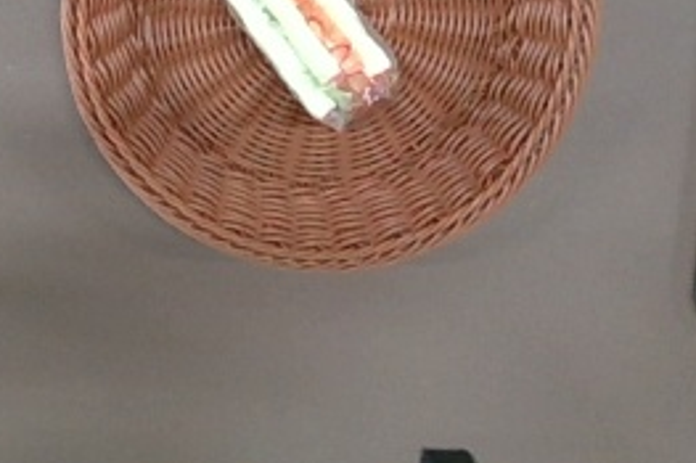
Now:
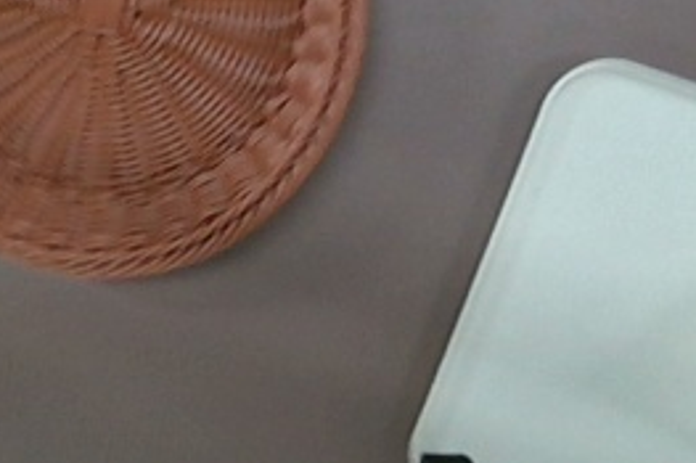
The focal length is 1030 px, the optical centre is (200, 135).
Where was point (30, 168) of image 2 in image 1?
[288, 182]
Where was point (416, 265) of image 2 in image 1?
[661, 148]
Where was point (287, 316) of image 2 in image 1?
[556, 231]
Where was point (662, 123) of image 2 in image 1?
out of view
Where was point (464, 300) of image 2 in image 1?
out of view
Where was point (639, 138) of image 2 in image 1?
out of view
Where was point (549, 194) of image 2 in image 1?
out of view
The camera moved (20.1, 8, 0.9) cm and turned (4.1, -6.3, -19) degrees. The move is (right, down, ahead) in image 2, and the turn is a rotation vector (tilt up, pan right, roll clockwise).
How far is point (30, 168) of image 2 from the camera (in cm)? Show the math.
Match in image 1: (288, 182)
Lens distortion: small
Without the rotation = (288, 182) rotated by (-4.1, 6.3, 19) degrees = (370, 302)
Shift in x = 370 - 30 = 340 px
Pixels from centre = 370 - 200 = 170 px
Depth = (focal length * move right - pixels from centre * move ahead) / shift = (1030 * 20.1 - 170 * 0.9) / 340 = (20703 - 153) / 340 = 20550 / 340 = 60.4 cm
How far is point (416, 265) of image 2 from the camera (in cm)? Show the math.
Match in image 1: (661, 148)
Lens distortion: small
Without the rotation = (661, 148) rotated by (-4.1, 6.3, 19) degrees = (763, 403)
Shift in x = 763 - 416 = 347 px
Pixels from centre = 763 - 200 = 563 px
Depth = (focal length * move right - pixels from centre * move ahead) / shift = (1030 * 20.1 - 563 * 0.9) / 347 = (20703 - 506.7) / 347 = 20196.3 / 347 = 58.2 cm
